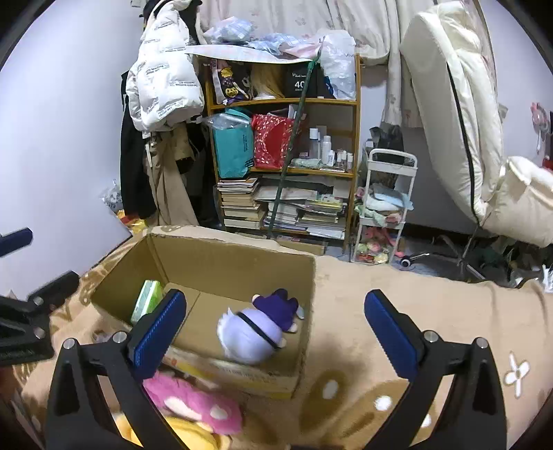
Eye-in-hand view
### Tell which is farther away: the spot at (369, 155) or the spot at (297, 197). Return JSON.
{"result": "spot at (297, 197)"}

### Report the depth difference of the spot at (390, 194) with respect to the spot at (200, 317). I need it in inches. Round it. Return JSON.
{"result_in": 22}

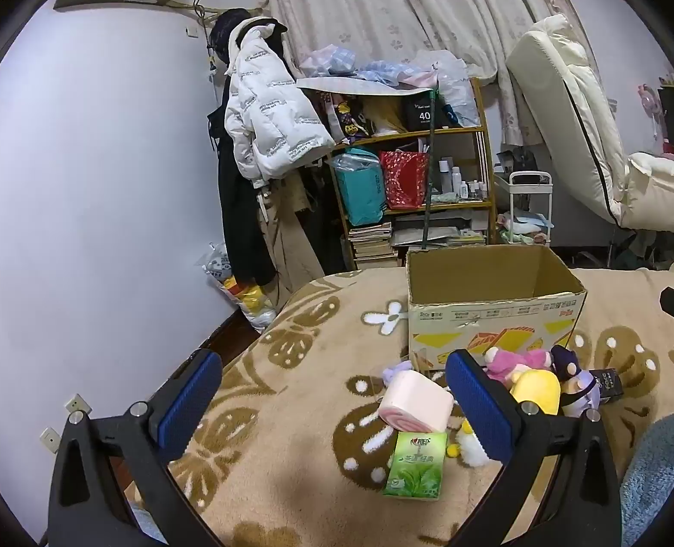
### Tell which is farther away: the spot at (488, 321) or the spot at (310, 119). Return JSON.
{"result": "spot at (310, 119)"}

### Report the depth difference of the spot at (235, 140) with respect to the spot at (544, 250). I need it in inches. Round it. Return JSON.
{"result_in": 20}

